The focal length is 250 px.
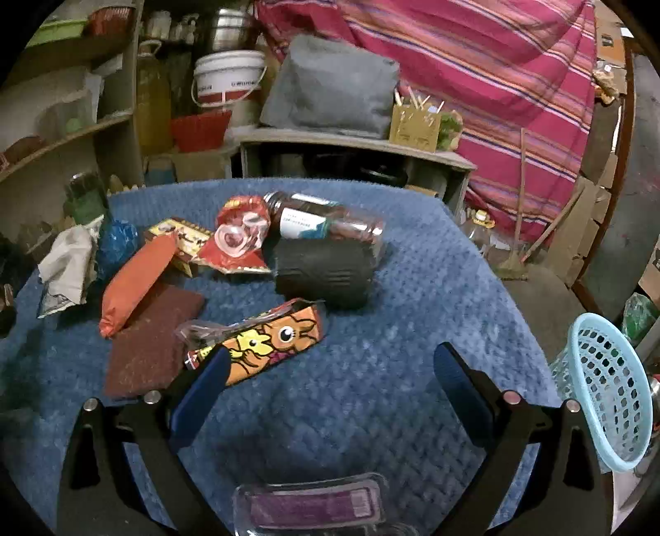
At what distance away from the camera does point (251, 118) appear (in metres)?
0.849

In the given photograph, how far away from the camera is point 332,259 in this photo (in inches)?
7.30

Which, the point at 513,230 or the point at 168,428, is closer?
the point at 168,428

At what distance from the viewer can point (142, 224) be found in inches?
12.11

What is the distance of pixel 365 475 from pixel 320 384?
70mm

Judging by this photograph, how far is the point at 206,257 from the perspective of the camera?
0.224 metres

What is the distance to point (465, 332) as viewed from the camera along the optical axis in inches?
7.85

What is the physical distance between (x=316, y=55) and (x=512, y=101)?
3.104 feet

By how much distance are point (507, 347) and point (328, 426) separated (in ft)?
0.564

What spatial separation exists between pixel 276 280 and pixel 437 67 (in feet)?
3.822

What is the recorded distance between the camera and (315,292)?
18.4 centimetres

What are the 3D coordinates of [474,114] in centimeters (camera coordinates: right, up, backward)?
(66.8, 72.9, -87.3)

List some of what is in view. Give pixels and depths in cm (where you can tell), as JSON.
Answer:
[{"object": "light blue basket", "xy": [606, 392]}, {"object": "cartoon wrapper", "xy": [268, 342], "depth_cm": 16.4}]

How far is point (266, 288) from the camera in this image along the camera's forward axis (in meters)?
0.234

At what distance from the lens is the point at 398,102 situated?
2.189ft

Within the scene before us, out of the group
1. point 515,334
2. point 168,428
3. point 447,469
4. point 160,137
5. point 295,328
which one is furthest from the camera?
point 160,137

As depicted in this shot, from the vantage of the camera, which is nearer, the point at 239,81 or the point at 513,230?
the point at 239,81

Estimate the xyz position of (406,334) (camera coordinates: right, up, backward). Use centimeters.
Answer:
(6.2, -5.3, -19.9)
